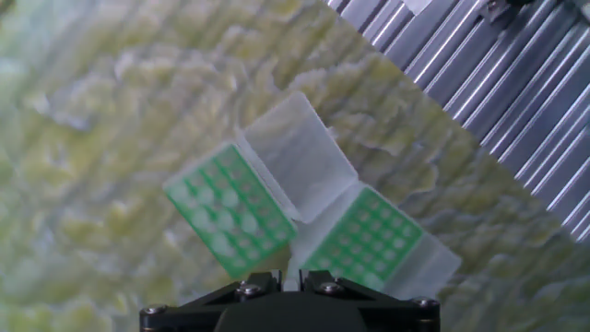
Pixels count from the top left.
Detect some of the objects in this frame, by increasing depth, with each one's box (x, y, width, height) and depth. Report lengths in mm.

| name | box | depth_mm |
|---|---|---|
| green pipette tip box | [164, 144, 132, 134] | 425 |
| green pipette tip box | [302, 187, 121, 103] | 461 |
| corrugated metal panel | [325, 0, 265, 240] | 605 |

